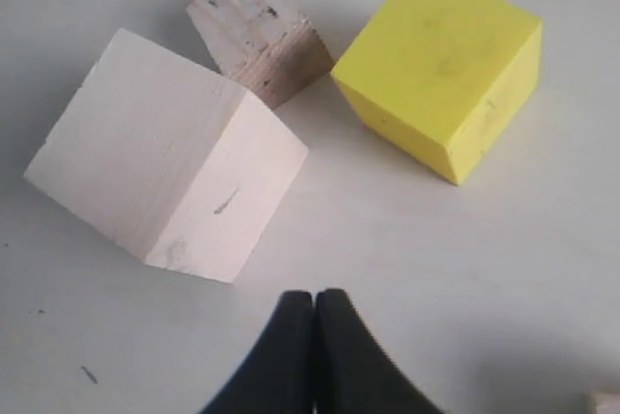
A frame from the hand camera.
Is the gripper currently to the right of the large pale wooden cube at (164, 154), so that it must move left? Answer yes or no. yes
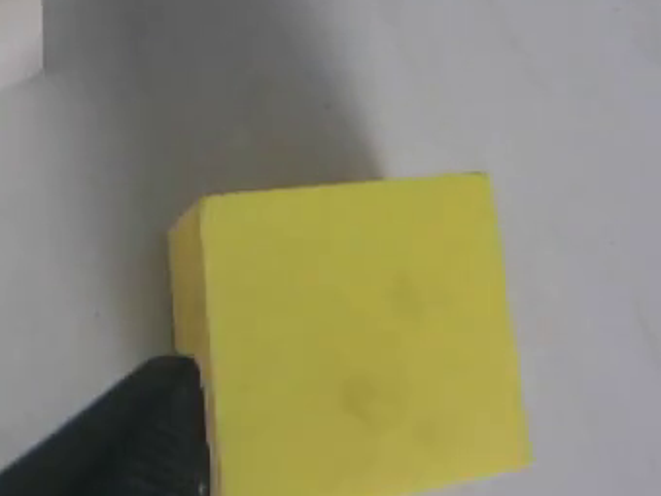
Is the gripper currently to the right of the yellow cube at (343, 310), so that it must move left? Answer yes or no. yes
